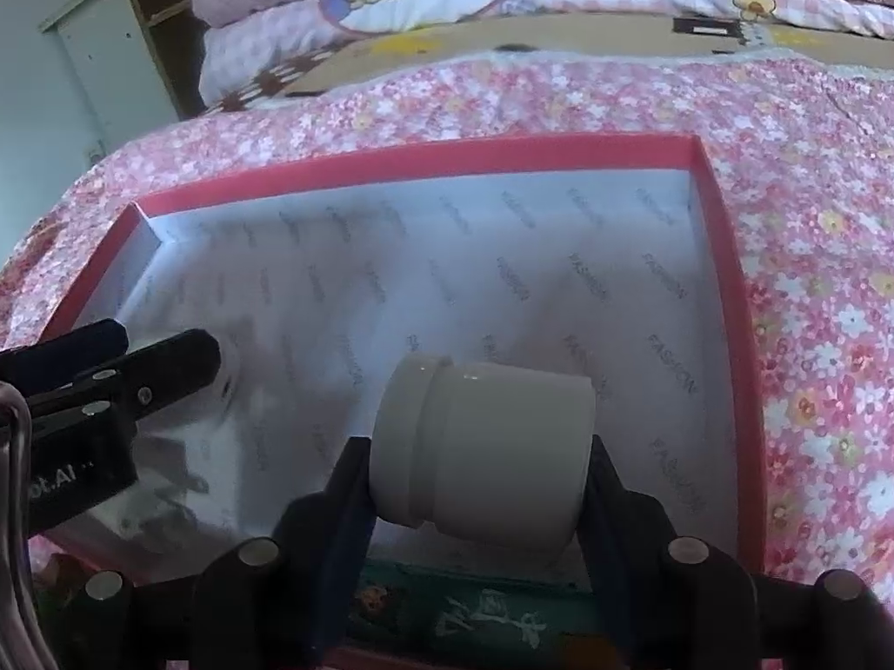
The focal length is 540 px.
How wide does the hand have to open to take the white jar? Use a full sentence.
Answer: The real width of the white jar is roughly 4.3cm.
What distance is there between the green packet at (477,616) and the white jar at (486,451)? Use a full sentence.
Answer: The 3D distance between the green packet and the white jar comes to 4.7cm.
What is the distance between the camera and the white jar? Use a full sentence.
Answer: The white jar sits 10.0cm from the camera.
